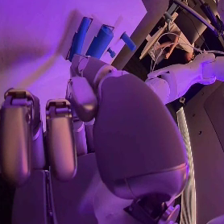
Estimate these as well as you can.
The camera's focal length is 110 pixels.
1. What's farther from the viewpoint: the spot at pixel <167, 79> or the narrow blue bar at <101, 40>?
The spot at pixel <167, 79>.
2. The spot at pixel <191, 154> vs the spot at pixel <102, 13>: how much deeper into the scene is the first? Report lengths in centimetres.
175.3 centimetres.
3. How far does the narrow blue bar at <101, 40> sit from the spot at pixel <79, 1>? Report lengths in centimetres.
5.6 centimetres.
